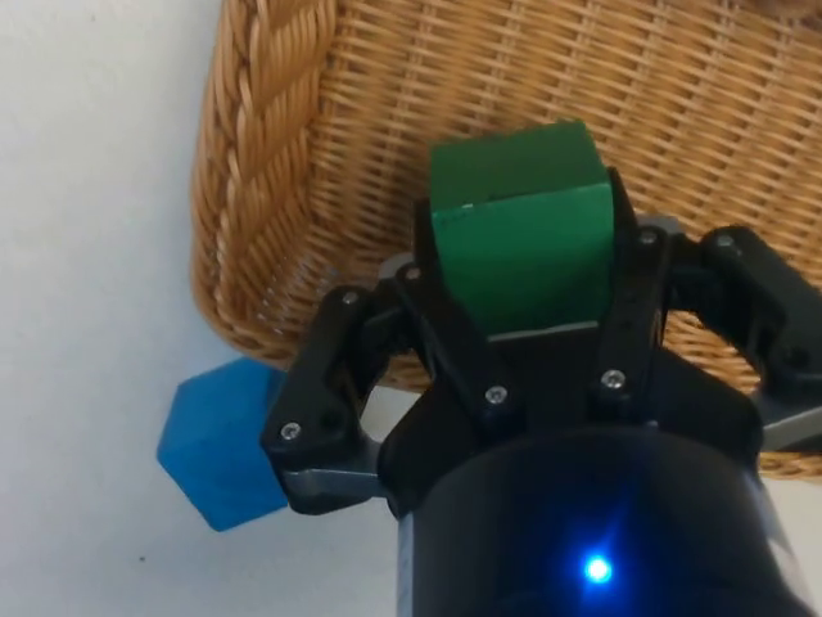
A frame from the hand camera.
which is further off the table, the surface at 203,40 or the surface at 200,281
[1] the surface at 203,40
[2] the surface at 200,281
2
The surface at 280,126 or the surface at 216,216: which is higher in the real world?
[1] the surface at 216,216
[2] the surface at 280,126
1
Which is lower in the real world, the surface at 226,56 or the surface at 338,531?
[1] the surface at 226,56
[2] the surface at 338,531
2
